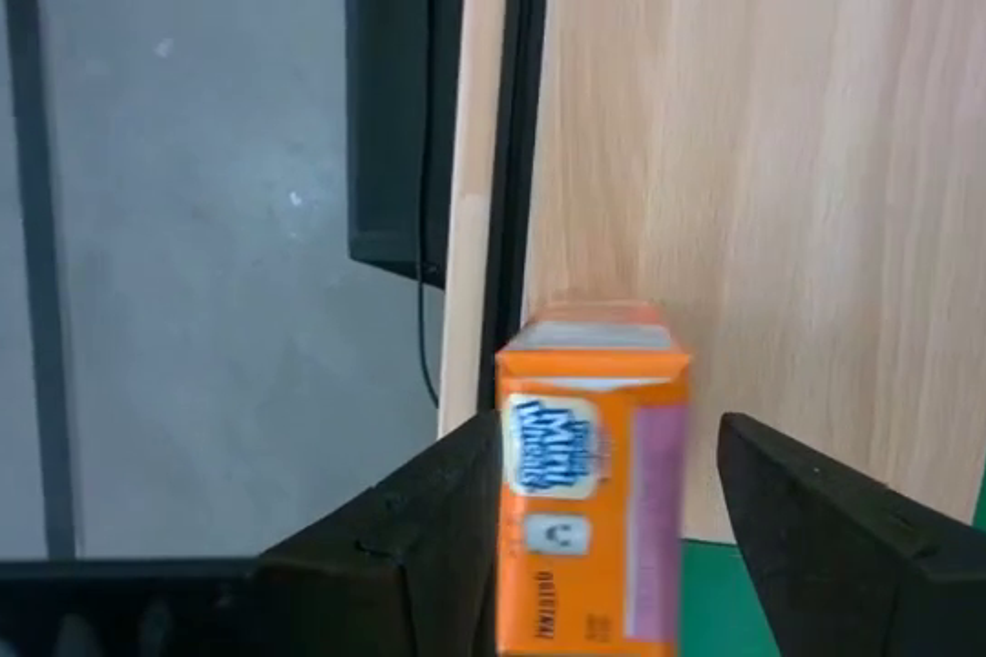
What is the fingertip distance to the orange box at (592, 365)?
My estimate: 0.018 metres.
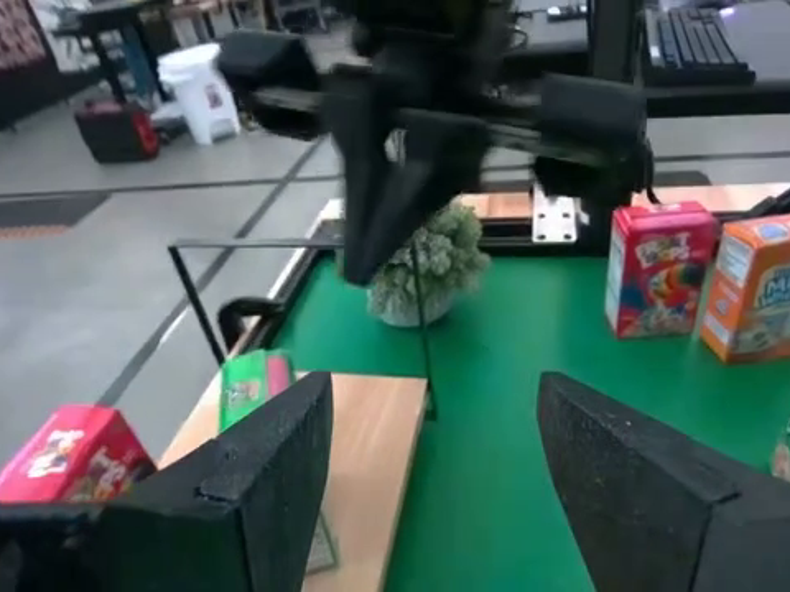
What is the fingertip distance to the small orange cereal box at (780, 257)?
My estimate: 0.419 metres.
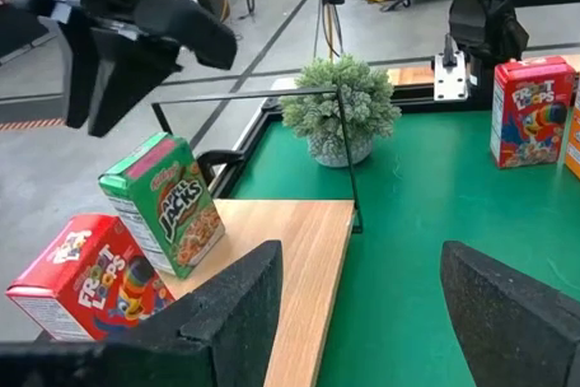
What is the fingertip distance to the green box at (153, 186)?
My estimate: 0.292 metres.
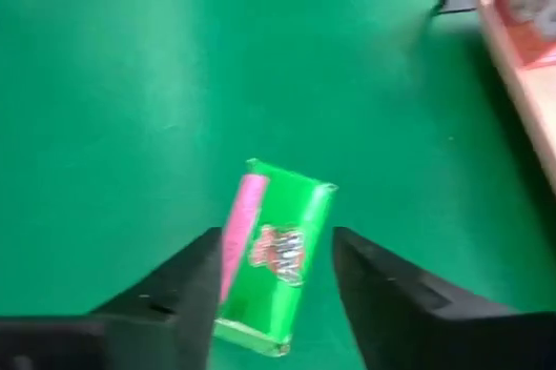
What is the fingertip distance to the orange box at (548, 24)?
My estimate: 0.279 metres.
